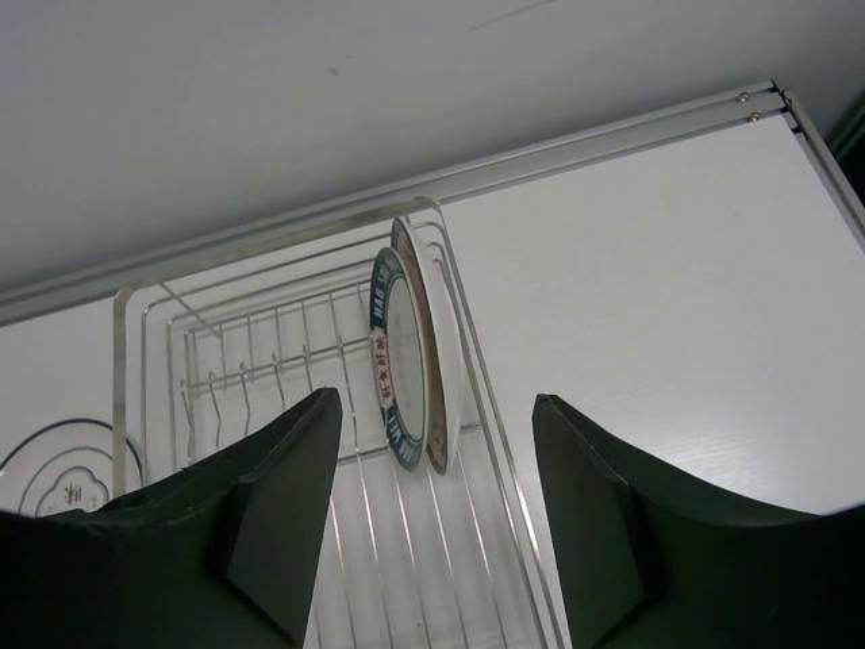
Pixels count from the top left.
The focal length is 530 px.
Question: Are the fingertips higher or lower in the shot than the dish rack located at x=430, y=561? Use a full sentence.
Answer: In the shot, the fingertips appear higher than the dish rack located at x=430, y=561.

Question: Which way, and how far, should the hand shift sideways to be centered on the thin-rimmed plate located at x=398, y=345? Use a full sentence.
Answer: The horizontal offset in the image from the tool tip to the thin-rimmed plate located at x=398, y=345 is 3.5 cm to the left.

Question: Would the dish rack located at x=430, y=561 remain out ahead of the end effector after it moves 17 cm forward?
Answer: no

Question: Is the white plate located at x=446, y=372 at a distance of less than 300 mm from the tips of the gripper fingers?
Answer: yes

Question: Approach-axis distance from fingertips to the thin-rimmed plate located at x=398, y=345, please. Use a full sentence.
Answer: Along the tool axis, the thin-rimmed plate located at x=398, y=345 sits beyond the tool tip by 22.3 cm.

